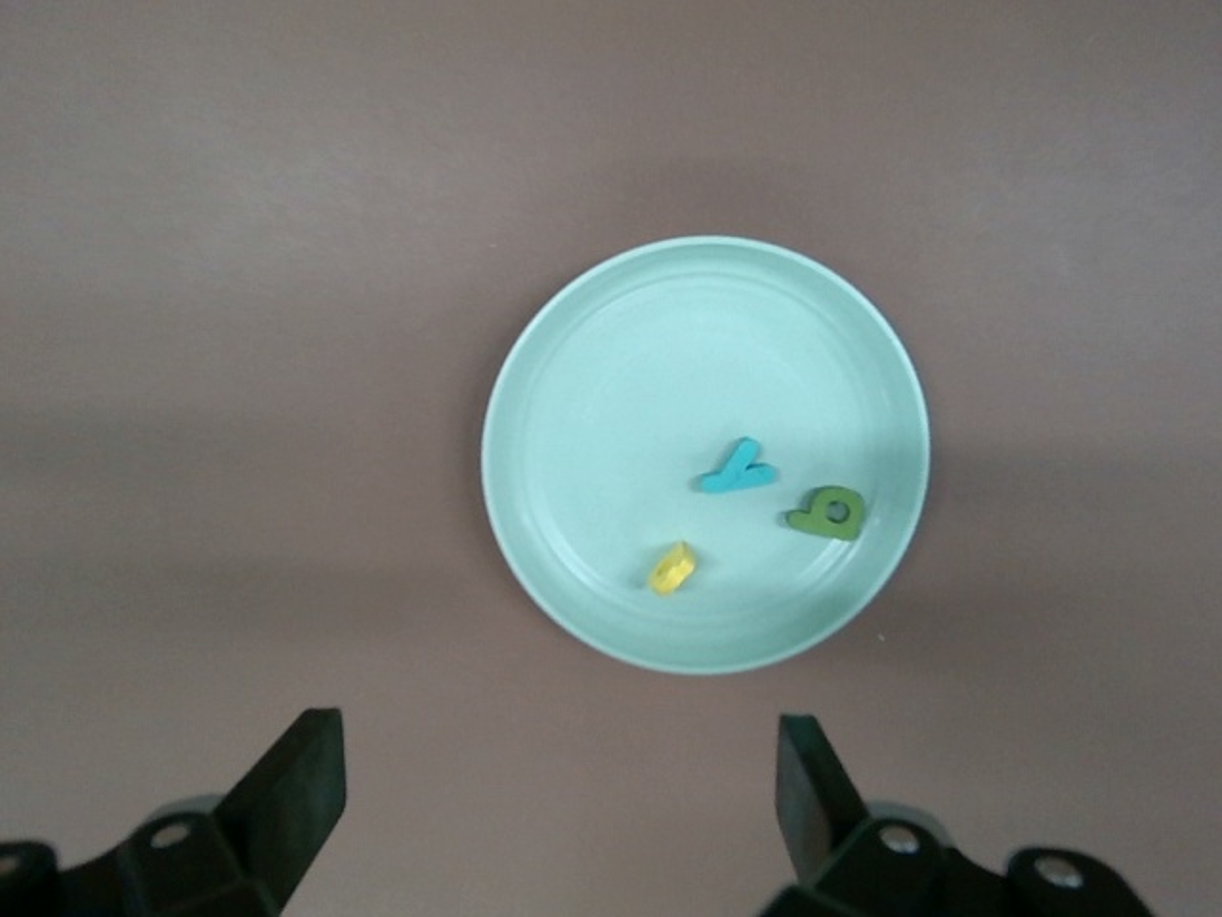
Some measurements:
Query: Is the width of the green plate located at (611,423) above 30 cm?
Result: Nope
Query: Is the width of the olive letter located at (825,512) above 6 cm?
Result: Nope
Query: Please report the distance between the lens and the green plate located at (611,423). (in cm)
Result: I'd estimate 34.5 cm.
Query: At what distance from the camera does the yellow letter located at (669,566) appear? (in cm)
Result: That's 34.9 cm.
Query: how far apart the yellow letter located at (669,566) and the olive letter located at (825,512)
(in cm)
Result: They're about 7.7 cm apart.
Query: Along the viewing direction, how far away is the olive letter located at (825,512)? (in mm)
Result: 346 mm from the camera.
